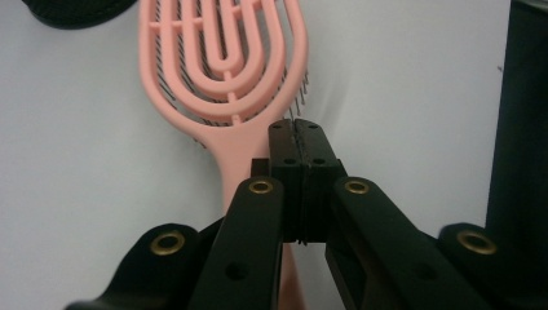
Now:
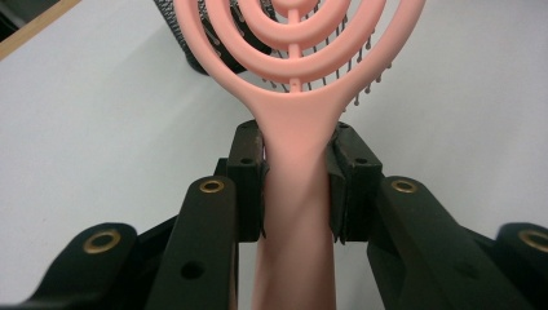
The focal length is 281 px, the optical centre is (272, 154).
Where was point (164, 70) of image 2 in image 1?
[0, 27]
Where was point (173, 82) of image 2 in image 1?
[17, 41]
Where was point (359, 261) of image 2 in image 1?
hidden
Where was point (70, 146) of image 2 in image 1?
out of view
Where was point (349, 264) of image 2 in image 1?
hidden
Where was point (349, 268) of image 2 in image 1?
hidden
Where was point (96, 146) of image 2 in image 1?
out of view
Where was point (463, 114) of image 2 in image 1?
[347, 33]
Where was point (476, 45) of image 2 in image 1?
out of view
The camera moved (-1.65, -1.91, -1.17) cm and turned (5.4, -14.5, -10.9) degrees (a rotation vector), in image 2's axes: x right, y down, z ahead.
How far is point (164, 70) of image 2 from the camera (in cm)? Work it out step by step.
Match in image 1: (0, 27)
Lens distortion: small
Corrected for the turn = (0, 27) rotated by (-5.4, 14.5, 10.9) degrees = (139, 42)
Disparity in y = 42 - 70 = -28 px
Pixels from centre = 42 - 154 = -112 px
Depth = (focal length · move down - pixels from centre · move ahead) / disparity = (281 · (-1.91) - (-112) · (-1.17)) / (-28) = (-536.71 - 131.04) / (-28) = -667.75 / (-28) = 23.8 cm
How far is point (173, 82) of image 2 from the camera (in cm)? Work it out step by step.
Match in image 1: (17, 41)
Lens distortion: small
Corrected for the turn = (17, 41) rotated by (-5.4, 14.5, 10.9) degrees = (147, 54)
Disparity in y = 54 - 82 = -28 px
Pixels from centre = 54 - 154 = -100 px
Depth = (focal length · move down - pixels from centre · move ahead) / disparity = (281 · (-1.91) - (-100) · (-1.17)) / (-28) = (-536.71 - 117) / (-28) = -653.71 / (-28) = 23.3 cm
